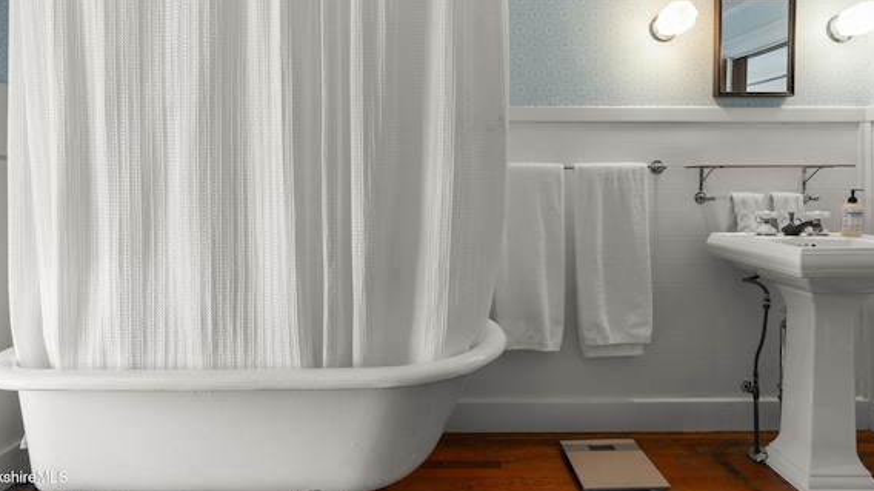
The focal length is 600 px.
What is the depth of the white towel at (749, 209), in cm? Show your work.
Edge pixels: (749, 192), (749, 232)
Physical size: about 14.9 cm
Size in the image = 232 - 192 = 40 px
Depth = focal length * physical size / size in the image = 600 * 14.9 / 40 = 223.5 cm
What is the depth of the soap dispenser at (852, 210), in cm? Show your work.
Edge pixels: (853, 188), (852, 237)
Physical size: about 16.7 cm
Size in the image = sqrt((853 - 852)^2 + (237 - 188)^2) = 49 px
Depth = focal length * physical size / size in the image = 600 * 16.7 / 49 = 204.5 cm
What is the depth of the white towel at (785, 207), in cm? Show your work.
Edge pixels: (779, 191), (779, 228)
Physical size: about 13.6 cm
Size in the image = 228 - 191 = 37 px
Depth = focal length * physical size / size in the image = 600 * 13.6 / 37 = 220.5 cm
